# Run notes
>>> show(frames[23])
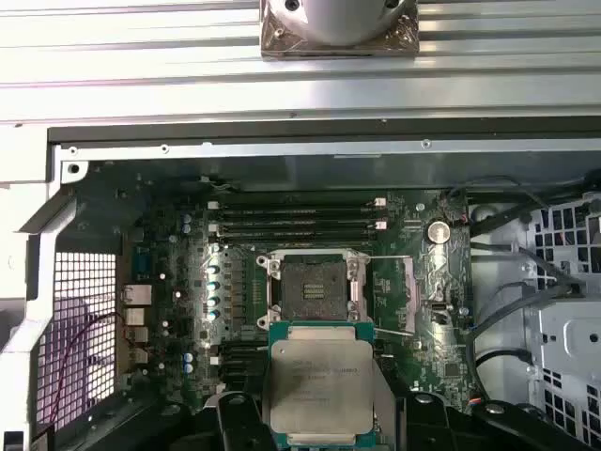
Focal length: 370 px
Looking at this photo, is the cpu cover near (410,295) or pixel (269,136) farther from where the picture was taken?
the cpu cover near (410,295)
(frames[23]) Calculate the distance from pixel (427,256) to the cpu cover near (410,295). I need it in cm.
3.9 cm
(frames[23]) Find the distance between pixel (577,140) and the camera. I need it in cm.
19.2 cm
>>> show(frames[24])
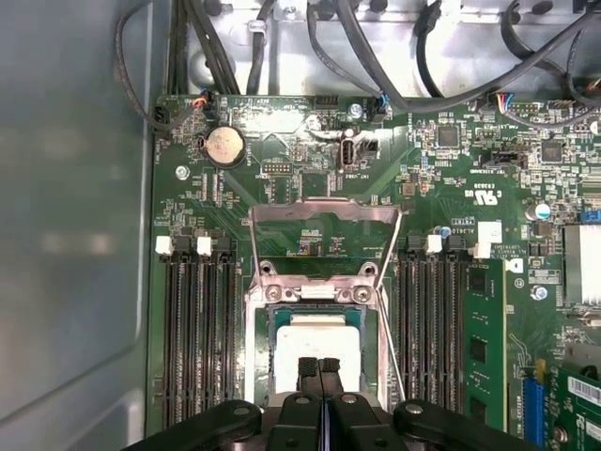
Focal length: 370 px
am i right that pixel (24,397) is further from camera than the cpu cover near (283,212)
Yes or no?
no
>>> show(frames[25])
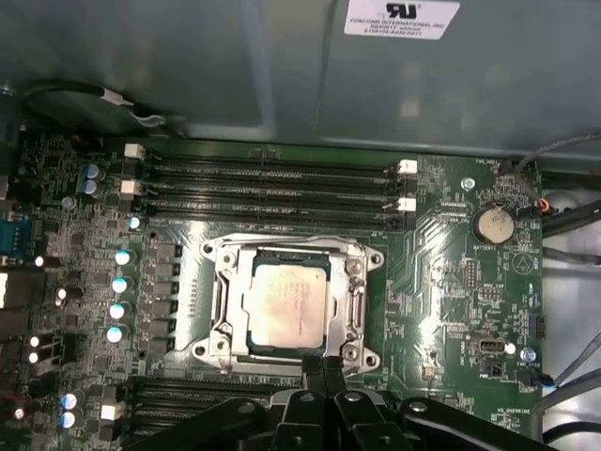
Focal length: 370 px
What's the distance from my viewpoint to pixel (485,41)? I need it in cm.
11.5 cm
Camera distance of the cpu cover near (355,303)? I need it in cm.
20.1 cm
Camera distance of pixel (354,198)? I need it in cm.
21.1 cm
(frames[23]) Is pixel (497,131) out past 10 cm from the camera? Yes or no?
yes
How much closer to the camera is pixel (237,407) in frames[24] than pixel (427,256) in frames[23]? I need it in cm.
23.1 cm
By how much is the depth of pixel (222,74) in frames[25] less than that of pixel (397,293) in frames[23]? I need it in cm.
18.5 cm
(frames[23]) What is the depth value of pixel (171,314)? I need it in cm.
33.7 cm
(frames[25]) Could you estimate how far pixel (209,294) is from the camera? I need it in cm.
20.6 cm
